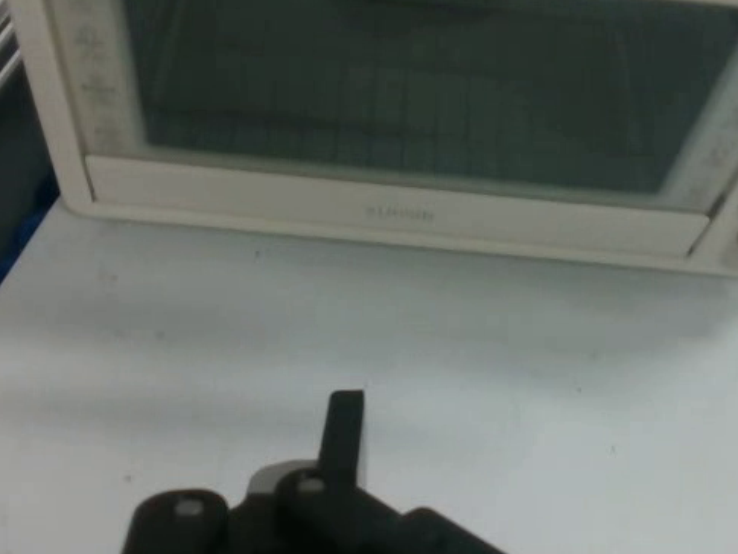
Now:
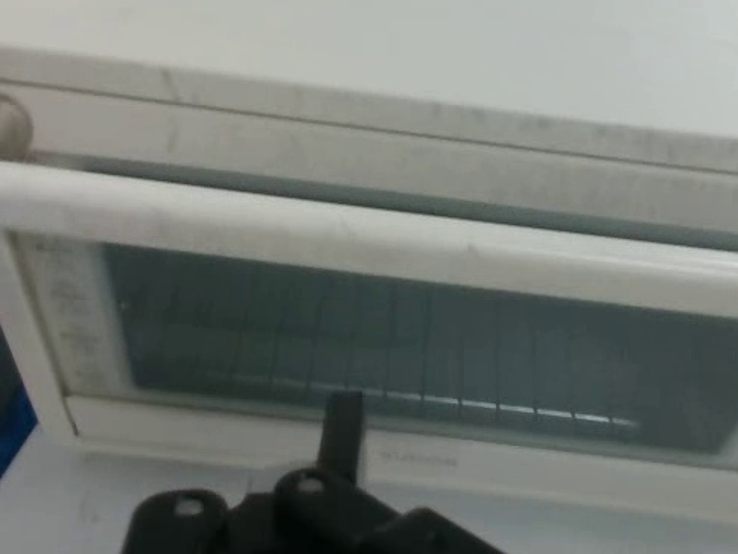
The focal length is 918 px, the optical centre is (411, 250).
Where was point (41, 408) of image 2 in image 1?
[62, 170]
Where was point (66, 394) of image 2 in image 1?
[85, 153]
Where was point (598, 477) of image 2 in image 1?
[557, 224]
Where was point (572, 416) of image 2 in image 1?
[533, 161]
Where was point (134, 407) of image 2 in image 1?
[146, 165]
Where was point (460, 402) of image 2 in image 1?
[436, 152]
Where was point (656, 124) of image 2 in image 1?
out of view
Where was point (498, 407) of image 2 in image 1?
[469, 155]
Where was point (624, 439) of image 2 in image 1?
[579, 183]
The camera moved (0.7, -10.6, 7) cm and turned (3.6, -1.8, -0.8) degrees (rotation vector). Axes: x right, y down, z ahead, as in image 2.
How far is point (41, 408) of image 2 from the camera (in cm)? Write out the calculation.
Match in image 1: (62, 170)
Lens distortion: small
With the camera's turn undone = (62, 170) rotated by (-3.6, 1.8, 0.8) degrees = (97, 224)
Disparity in y = 224 − 408 = -184 px
Pixels from centre = 224 − 250 = -26 px
Depth = (focal length × move down − pixels from centre × move ahead) / disparity = (918 × (-10.6) − (-26) × 7) / (-184) = (-9730.8 − (-182)) / (-184) = -9548.8 / (-184) = 51.9 cm
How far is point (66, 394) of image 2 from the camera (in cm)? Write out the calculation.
Match in image 1: (85, 153)
Lens distortion: small
With the camera's turn undone = (85, 153) rotated by (-3.6, 1.8, 0.8) degrees = (120, 207)
Disparity in y = 207 − 394 = -187 px
Pixels from centre = 207 − 250 = -43 px
Depth = (focal length × move down − pixels from centre × move ahead) / disparity = (918 × (-10.6) − (-43) × 7) / (-187) = (-9730.8 − (-301)) / (-187) = -9429.8 / (-187) = 50.4 cm
